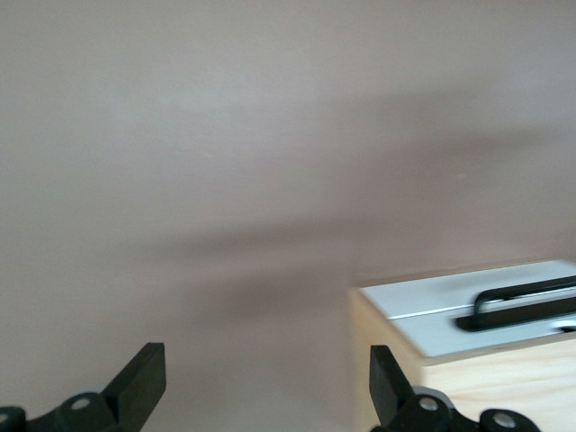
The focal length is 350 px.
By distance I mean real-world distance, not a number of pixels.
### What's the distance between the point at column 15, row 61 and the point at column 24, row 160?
10.8 centimetres.

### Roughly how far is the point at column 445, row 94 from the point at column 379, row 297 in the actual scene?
29.0 centimetres.

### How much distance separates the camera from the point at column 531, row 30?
47.5 centimetres.

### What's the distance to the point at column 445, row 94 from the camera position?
47.3 centimetres.

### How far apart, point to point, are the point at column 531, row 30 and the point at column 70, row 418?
62.9 centimetres.

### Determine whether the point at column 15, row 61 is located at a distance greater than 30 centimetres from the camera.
Yes.

